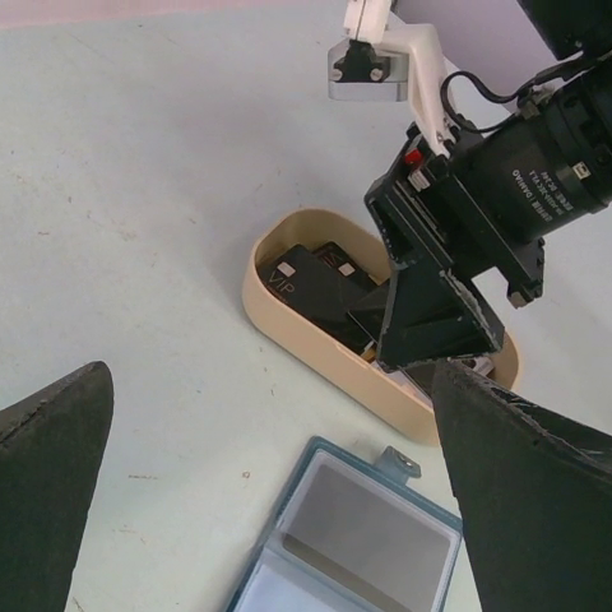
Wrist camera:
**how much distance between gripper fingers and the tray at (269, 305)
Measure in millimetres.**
Approximately 193 mm.

